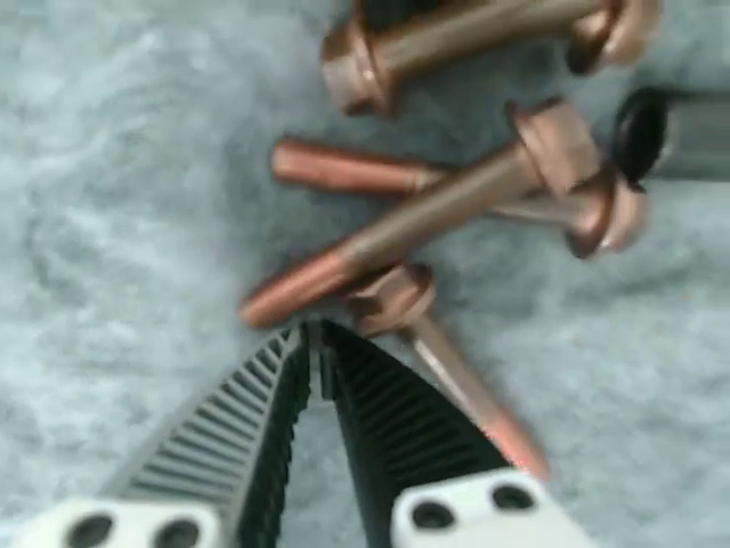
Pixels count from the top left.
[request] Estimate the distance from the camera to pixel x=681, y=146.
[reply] Roughly 10.1 cm from the viewpoint.
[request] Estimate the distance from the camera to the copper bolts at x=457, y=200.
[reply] Roughly 10.0 cm from the viewpoint.
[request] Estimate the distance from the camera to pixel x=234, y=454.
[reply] Roughly 8.6 cm from the viewpoint.
